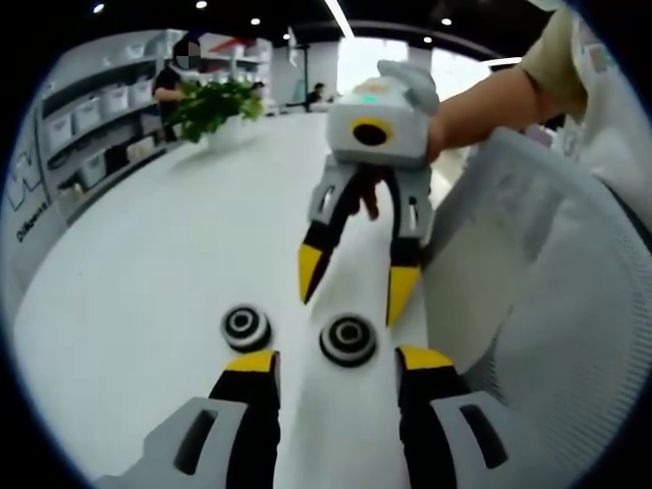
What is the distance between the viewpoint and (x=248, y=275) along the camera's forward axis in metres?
0.226

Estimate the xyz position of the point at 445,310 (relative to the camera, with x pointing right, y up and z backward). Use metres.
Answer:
(0.124, -0.066, -0.212)

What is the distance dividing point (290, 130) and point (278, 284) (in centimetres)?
90.8

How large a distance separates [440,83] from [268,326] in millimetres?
5685

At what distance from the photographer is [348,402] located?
13.2 centimetres

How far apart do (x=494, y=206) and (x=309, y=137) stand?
29.21 inches

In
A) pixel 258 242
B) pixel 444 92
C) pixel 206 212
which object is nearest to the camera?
pixel 258 242

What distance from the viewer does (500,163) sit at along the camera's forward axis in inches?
6.88

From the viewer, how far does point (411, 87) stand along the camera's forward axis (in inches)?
4.18

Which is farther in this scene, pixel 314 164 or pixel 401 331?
pixel 314 164

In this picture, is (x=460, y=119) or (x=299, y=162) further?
(x=299, y=162)

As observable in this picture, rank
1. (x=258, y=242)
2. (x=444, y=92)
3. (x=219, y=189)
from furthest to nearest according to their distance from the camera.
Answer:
(x=444, y=92) → (x=219, y=189) → (x=258, y=242)

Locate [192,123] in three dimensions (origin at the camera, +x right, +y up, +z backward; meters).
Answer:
(-0.487, 0.435, -0.530)

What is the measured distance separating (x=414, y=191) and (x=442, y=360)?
12.3 centimetres

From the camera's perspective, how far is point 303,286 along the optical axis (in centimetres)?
17.7

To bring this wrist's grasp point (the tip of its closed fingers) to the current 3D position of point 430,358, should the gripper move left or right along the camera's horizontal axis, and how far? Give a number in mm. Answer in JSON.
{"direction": "right", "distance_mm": 41}

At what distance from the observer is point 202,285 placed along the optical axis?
21.0 cm

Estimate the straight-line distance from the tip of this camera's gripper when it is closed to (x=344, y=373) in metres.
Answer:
0.052

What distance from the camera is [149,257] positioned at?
0.242 metres

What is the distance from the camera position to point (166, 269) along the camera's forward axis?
0.225 meters

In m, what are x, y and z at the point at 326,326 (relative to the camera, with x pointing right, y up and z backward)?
(-0.006, -0.060, -0.164)

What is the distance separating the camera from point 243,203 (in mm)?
349

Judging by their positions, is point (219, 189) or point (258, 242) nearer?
point (258, 242)

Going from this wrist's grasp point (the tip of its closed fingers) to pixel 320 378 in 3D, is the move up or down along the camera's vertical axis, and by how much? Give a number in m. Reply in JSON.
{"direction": "down", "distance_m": 0.040}

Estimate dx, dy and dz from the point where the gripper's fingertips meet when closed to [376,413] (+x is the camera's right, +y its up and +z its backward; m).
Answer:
(0.027, -0.061, -0.009)

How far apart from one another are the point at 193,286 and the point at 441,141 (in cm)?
31.4

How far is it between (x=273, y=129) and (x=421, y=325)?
3.587ft
